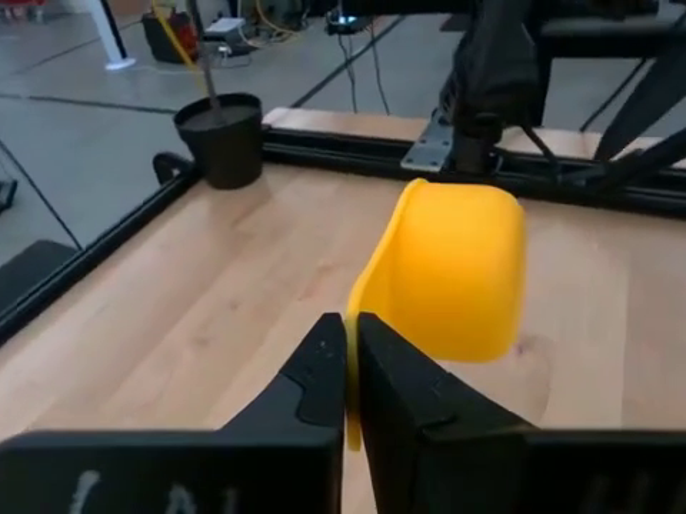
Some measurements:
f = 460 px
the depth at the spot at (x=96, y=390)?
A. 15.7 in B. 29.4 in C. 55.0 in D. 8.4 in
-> A
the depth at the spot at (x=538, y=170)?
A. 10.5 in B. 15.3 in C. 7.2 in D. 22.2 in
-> D
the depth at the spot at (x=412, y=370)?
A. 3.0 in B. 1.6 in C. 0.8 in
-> A
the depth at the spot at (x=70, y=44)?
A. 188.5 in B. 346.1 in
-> A
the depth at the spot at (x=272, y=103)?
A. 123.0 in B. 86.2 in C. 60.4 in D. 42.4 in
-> A
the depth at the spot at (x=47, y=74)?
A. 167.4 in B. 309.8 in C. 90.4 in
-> A
